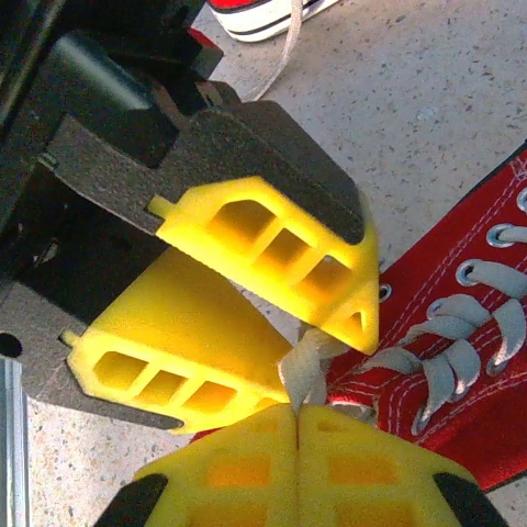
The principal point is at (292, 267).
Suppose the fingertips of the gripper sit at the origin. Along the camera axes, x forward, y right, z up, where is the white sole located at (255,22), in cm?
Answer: [16.0, -2.3, 18.0]
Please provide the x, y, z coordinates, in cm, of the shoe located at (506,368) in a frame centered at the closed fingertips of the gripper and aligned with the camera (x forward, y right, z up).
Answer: [3.1, 6.1, 0.5]
